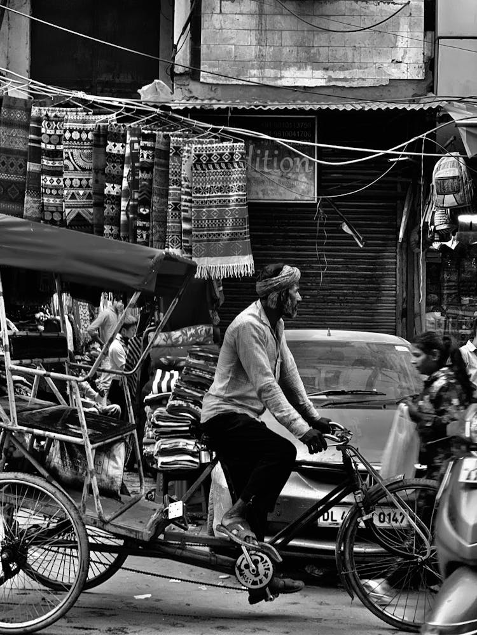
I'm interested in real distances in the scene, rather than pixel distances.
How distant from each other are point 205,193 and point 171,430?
12.4 feet

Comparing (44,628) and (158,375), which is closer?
(44,628)

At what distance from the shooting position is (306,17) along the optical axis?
1120cm

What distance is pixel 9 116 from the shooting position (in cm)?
923

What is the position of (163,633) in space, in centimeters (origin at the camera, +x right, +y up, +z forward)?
(-38, -160, 460)

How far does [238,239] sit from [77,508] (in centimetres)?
508

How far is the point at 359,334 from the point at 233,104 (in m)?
3.28

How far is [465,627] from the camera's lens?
275cm

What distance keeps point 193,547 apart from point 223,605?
47 cm

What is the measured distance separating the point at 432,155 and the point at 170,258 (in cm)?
458

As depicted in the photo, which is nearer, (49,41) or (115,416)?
(115,416)

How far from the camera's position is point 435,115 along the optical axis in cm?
1001

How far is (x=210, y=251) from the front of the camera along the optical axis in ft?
30.1

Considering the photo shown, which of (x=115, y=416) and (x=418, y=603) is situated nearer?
(x=418, y=603)

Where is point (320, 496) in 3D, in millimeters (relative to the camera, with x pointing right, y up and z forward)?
(481, -1057, 5348)

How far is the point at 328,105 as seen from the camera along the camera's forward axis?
9.48 meters

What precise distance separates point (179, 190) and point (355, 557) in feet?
17.4

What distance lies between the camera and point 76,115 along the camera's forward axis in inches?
365

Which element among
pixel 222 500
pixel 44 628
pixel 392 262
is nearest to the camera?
pixel 44 628

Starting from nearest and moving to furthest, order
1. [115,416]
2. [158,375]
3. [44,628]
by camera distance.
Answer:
[44,628]
[158,375]
[115,416]

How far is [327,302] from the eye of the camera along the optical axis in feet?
36.4

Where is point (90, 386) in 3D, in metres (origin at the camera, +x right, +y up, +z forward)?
(-1.59, -0.74, 9.77)

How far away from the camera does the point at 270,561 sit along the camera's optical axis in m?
4.63
